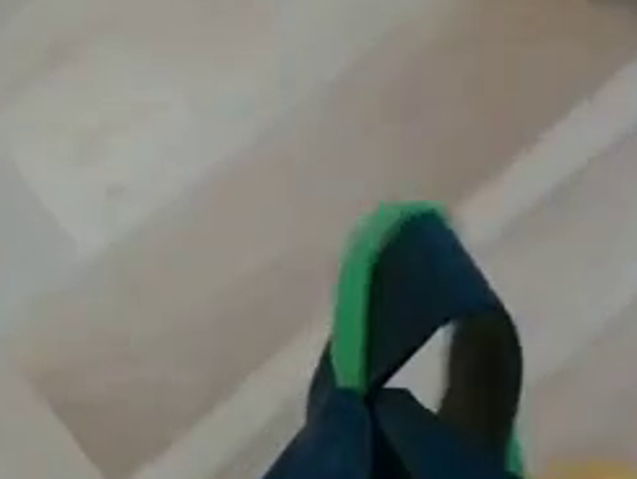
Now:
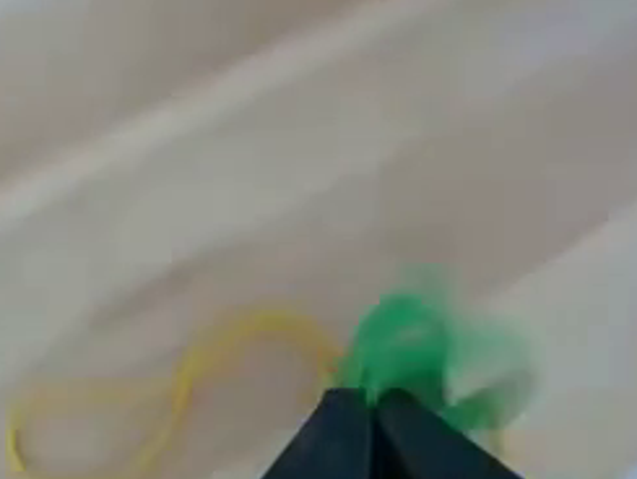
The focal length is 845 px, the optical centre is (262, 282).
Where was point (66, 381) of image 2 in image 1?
out of view
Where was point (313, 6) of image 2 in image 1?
[564, 93]
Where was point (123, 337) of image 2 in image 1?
out of view
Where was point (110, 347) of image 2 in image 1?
out of view
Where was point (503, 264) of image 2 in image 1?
out of view
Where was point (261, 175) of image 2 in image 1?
[549, 299]
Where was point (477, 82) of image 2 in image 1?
out of view
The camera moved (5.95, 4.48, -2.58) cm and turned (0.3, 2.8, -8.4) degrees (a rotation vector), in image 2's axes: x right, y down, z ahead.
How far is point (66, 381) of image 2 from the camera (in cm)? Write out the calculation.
In image 1: out of view, so can't triangulate
Estimated depth ≈ 21.9 cm
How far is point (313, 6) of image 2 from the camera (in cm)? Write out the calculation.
In image 1: (564, 93)
Lens distortion: small
Without the rotation = (564, 93) rotated by (-0.3, -2.8, 8.4) degrees = (541, 143)
Disparity in x = 541 - 313 = 228 px
Pixels from centre = 541 - 262 = 279 px
Depth = (focal length · move right - pixels from centre · move ahead) / disparity = (845 · 5.95 - 279 · (-2.58)) / 228 = (5027.75 - (-719.82)) / 228 = 5747.57 / 228 = 25.2 cm
